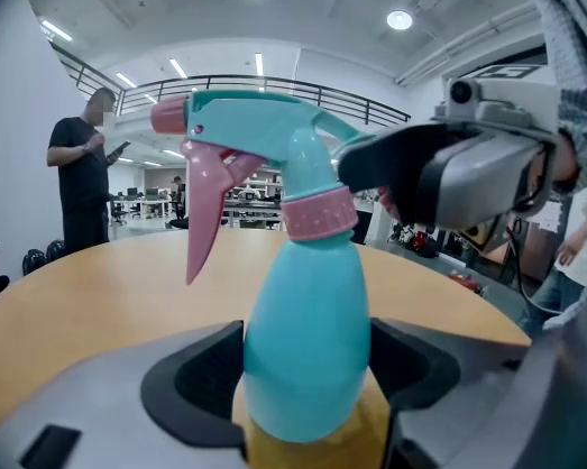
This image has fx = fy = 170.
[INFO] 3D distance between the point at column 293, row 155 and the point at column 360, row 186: 0.051m
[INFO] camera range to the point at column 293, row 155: 0.070m
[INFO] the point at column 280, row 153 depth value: 0.073m
